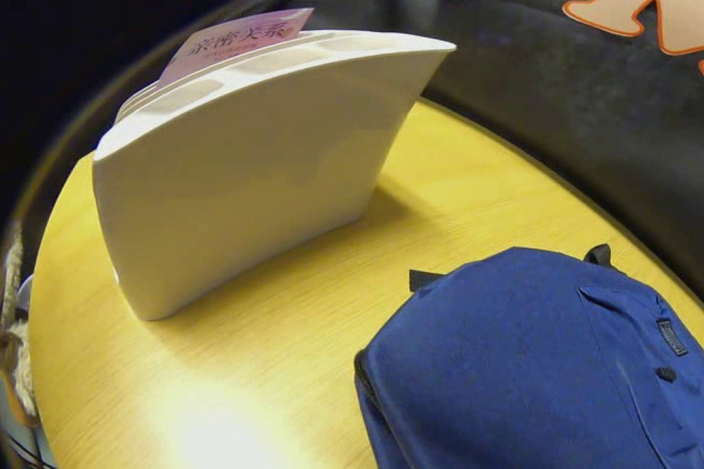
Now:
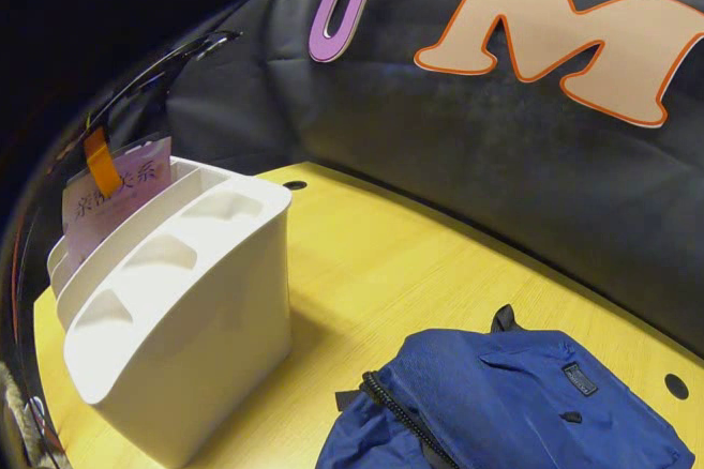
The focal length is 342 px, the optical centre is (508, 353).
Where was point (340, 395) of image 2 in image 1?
[414, 274]
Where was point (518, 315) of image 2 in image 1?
[611, 258]
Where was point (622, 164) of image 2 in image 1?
out of view
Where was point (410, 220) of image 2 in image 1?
[507, 152]
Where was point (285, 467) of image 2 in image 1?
[313, 342]
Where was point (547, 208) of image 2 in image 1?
[654, 171]
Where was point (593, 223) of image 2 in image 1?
[697, 196]
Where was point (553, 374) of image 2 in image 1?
[649, 324]
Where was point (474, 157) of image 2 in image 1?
[593, 107]
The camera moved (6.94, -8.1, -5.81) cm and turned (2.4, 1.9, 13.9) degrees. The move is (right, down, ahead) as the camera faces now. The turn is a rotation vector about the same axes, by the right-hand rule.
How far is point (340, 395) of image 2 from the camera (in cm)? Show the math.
Same point in image 1: (414, 274)
Lens distortion: too large to triangulate
Depth by eye ≈ 30.2 cm
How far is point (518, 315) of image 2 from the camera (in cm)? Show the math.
Same point in image 1: (611, 258)
Lens distortion: too large to triangulate
Depth by eye ≈ 48.9 cm
